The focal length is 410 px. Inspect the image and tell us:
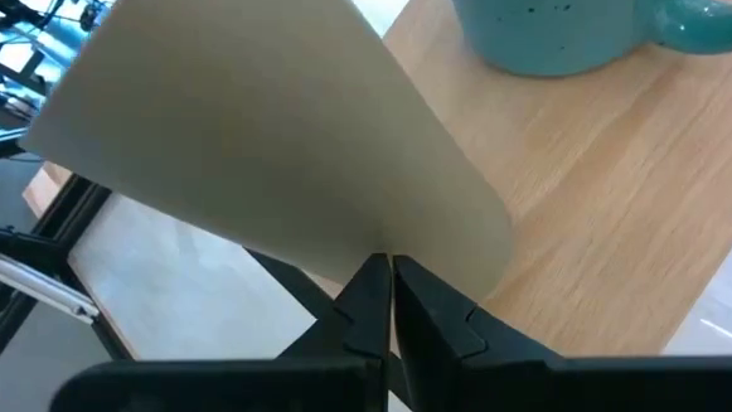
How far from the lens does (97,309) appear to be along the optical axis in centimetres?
48.3

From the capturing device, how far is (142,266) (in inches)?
18.66

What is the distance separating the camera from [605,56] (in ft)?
0.59

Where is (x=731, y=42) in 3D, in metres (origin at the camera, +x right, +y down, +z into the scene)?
(0.129, -0.058, 0.145)

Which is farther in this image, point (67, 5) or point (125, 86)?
point (67, 5)

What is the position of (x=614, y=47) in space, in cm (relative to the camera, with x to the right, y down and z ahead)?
(10.7, -6.9, 17.6)

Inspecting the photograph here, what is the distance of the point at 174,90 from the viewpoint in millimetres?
64

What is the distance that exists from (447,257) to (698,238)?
101 mm

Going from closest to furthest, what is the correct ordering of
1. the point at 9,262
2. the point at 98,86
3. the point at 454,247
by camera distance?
the point at 98,86, the point at 454,247, the point at 9,262

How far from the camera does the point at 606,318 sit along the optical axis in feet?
0.52

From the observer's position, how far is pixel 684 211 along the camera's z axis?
159mm

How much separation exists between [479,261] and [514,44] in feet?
0.33

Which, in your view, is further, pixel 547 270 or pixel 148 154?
pixel 547 270

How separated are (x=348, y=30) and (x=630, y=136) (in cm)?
14.9

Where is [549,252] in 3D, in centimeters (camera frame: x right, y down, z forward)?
(7.7, 2.0, 17.3)

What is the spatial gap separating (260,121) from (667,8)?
0.17m

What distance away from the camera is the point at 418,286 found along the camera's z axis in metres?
0.09

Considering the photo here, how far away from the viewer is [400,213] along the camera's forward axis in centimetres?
11.0

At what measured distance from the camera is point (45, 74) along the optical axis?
2.31 m

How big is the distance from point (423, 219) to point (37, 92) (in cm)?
294.0

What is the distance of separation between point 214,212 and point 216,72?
33 millimetres

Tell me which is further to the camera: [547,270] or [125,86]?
[547,270]

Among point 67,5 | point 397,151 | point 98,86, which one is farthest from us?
point 67,5
